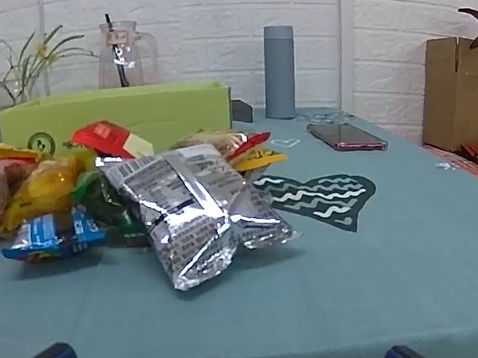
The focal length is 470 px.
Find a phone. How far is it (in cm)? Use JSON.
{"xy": [346, 135], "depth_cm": 66.1}
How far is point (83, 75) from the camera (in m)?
0.977
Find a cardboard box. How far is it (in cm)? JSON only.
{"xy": [472, 93], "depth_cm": 89.6}
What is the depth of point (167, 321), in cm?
25.2
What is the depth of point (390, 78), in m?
1.028
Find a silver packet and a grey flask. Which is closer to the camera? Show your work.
Silver packet: pixel (195, 206), depth ≈ 29.4 cm
Grey flask: pixel (278, 71), depth ≈ 87.1 cm
Compare the depths: 29.4 < 87.1
Closer: silver packet
